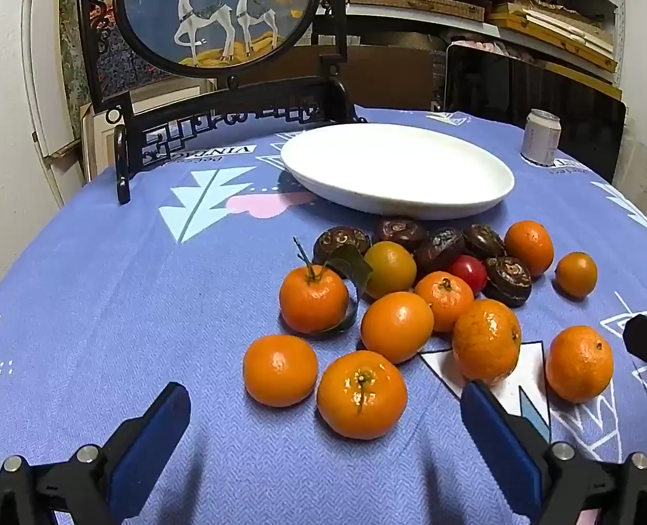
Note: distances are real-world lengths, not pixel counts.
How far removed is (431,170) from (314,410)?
12.62 inches

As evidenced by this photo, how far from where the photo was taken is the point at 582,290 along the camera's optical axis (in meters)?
0.193

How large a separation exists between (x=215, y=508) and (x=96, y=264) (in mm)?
245

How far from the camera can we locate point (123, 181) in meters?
0.341

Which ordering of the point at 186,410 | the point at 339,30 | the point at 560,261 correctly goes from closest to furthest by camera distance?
1. the point at 186,410
2. the point at 560,261
3. the point at 339,30

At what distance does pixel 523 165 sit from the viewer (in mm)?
429

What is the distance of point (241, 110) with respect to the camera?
0.449m

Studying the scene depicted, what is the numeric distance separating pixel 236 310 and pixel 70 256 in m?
0.222

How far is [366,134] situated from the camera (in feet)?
1.391

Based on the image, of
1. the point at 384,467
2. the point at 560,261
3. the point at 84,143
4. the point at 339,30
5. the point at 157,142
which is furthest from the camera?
the point at 84,143

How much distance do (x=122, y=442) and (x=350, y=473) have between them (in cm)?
10.0

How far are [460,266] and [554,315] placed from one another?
8.8 centimetres

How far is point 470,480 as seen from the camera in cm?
11.4

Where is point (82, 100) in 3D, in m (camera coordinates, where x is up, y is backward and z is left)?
(0.775, -1.037, 1.095)

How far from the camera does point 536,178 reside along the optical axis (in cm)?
39.0

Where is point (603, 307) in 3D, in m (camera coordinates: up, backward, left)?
(-0.031, -0.194, -0.235)

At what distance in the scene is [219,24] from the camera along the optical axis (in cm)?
35.2

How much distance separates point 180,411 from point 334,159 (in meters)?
0.340

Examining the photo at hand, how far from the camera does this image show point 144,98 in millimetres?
1028

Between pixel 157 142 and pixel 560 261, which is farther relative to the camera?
pixel 157 142

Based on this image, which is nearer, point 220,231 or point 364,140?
point 220,231

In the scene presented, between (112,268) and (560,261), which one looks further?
(112,268)

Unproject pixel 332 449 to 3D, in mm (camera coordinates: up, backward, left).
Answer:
(-87, -133, -4)
